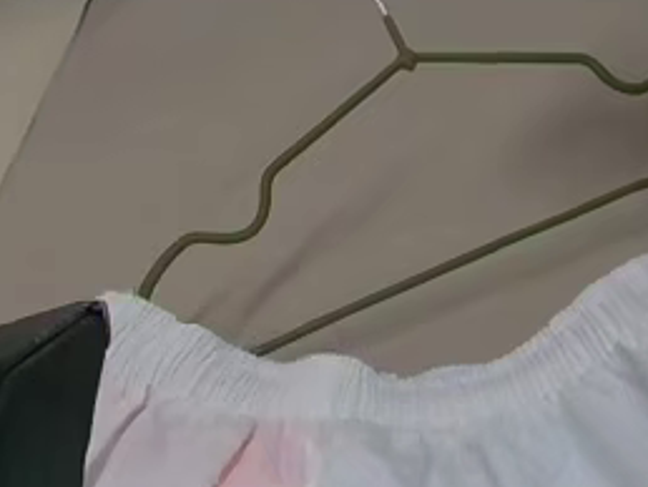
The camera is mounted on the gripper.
How much is the distance from the gathered waistband at <395, 397> to the spot at pixel <8, 224>?
10 in
distance the spot at pixel <604, 144> and the spot at pixel <365, 310>
6 in
Report the depth value at the gathered waistband at <395, 397>.
14 in
For my depth test, please say which of the spot at pixel <8, 224> and the spot at pixel <365, 310> is the farther object.
The spot at pixel <8, 224>
Compute the depth of the spot at pixel <604, 144> in camera coordinates.
18 in
